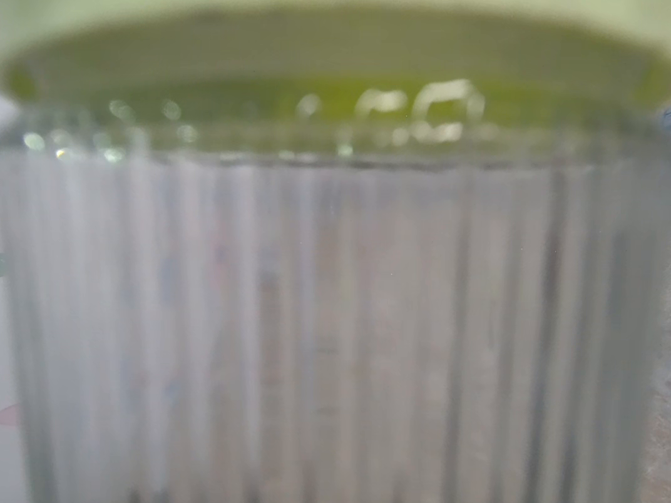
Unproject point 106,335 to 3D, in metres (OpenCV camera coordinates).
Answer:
(-0.044, 0.015, 0.079)

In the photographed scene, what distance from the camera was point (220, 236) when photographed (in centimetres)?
7.2

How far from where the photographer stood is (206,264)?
7.2cm

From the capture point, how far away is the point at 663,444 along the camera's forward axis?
336 mm

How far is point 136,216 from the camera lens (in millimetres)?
75

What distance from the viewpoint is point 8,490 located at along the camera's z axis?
457mm

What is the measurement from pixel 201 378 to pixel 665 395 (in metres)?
0.434

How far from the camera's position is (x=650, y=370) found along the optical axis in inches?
15.06

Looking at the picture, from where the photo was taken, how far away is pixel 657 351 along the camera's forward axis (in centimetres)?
39.3

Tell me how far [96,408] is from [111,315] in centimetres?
1.8

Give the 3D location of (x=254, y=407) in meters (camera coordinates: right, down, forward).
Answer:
(-0.014, 0.025, 0.070)

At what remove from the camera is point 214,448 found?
70 mm

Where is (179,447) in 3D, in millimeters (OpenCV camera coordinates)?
(-27, 32, 71)

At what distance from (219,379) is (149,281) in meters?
0.021

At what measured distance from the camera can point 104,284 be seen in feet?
0.260
